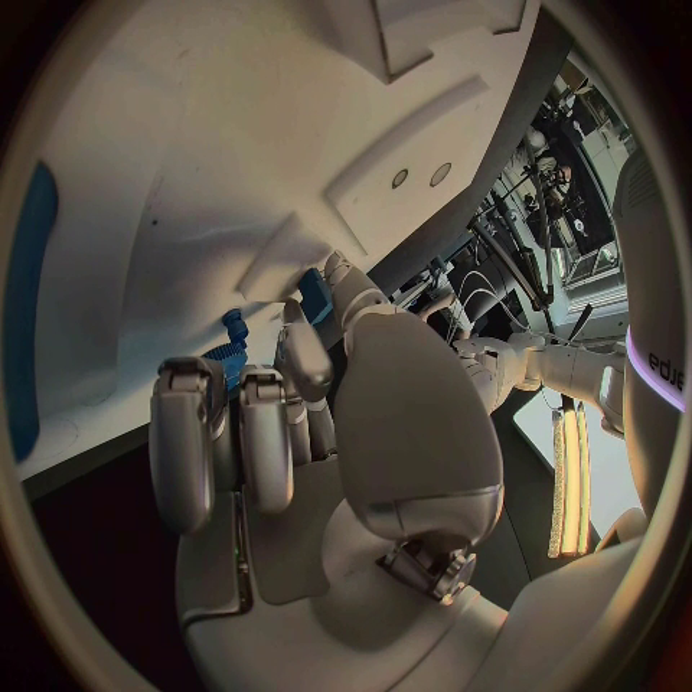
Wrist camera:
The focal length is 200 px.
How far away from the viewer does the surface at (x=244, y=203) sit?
0.062 m
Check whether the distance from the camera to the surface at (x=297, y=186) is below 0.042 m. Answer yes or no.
no
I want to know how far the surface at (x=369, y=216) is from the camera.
0.119 m
